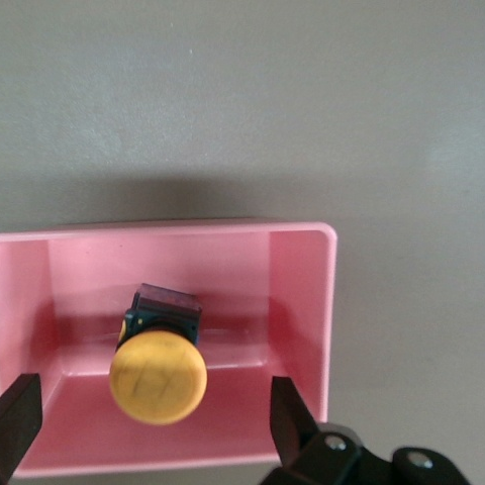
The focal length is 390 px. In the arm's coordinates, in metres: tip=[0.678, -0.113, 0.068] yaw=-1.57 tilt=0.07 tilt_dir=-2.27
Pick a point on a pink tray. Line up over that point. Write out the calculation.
Pink tray: at (56, 290)
Spot straight below the gripper: (159, 386)
Error right in the image: about -0.059 m
Error up in the image: about 0.023 m
Image right, in the arm's axes = (cos(yaw), sin(yaw)) = (cos(-1.57), sin(-1.57)) = (0.001, -1.000)
Image up, in the arm's axes = (-sin(yaw), cos(yaw)) = (1.000, 0.001)
Move = error right * image right + error up * image up = -0.059 * (0.001, -1.000) + 0.023 * (1.000, 0.001) = (0.023, 0.059) m
New position = tip + move = (0.678, -0.113) + (0.023, 0.059) = (0.701, -0.054) m
Distance to move = sqrt(0.023^2 + 0.059^2) = 0.063 m
Already lined up (within 0.02 m)? 0.063 >= 0.02, so no
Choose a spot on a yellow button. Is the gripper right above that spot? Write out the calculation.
Yellow button: at (159, 373)
Spot straight below the gripper: (159, 386)
Error right in the image: about 0.000 m
Error up in the image: about 0.011 m
Image right, in the arm's axes = (cos(yaw), sin(yaw)) = (cos(-1.57), sin(-1.57)) = (0.001, -1.000)
Image up, in the arm's axes = (-sin(yaw), cos(yaw)) = (1.000, 0.001)
Move = error right * image right + error up * image up = 0.000 * (0.001, -1.000) + 0.011 * (1.000, 0.001) = (0.011, 0.000) m
New position = tip + move = (0.678, -0.113) + (0.011, 0.000) = (0.689, -0.113) m
Distance to move = sqrt(0.011^2 + 0.000^2) = 0.011 m
Lined up (within 0.02 m)? 0.011 < 0.02, so yes
